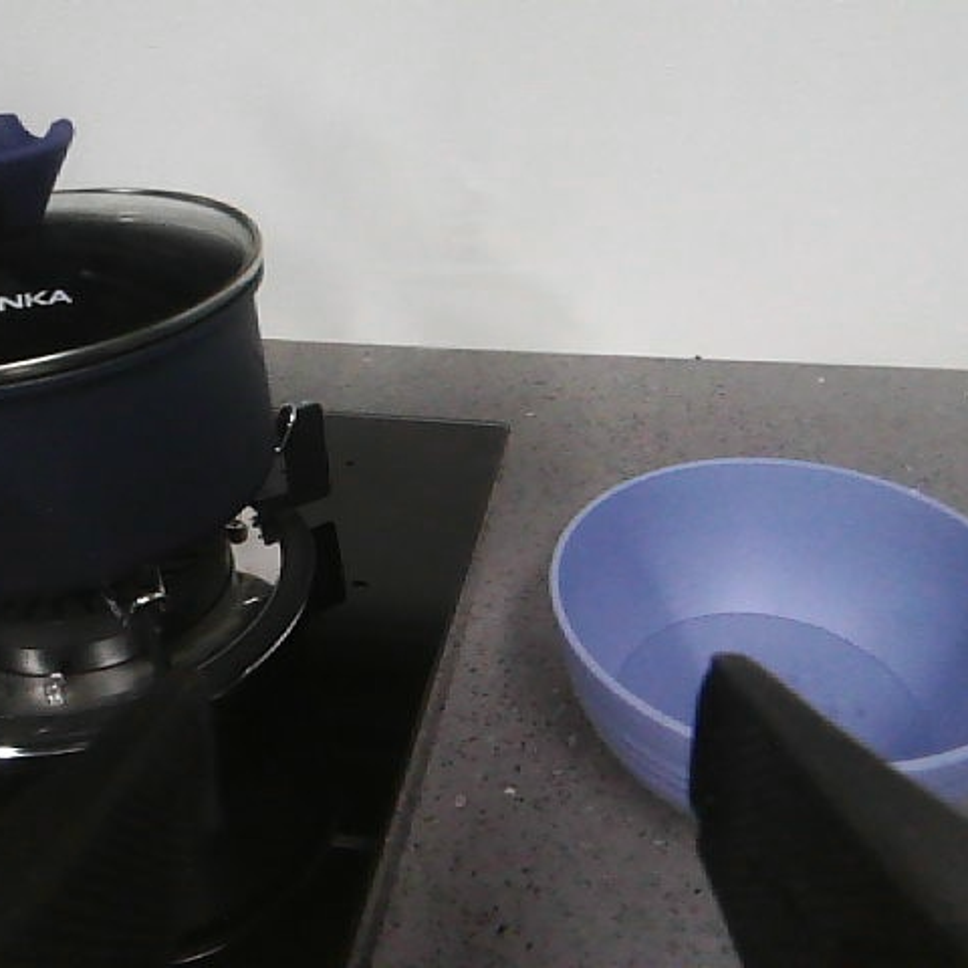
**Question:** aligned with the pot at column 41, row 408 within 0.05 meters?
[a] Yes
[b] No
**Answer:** b

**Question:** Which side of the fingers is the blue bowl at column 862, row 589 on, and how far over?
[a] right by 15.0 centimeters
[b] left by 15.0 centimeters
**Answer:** a

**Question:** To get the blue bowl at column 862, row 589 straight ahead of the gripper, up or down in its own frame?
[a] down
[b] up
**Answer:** a

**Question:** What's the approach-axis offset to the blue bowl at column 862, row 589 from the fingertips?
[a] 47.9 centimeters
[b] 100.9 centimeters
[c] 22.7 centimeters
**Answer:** c

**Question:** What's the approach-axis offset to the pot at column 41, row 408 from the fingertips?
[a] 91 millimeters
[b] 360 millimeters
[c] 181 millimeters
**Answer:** c

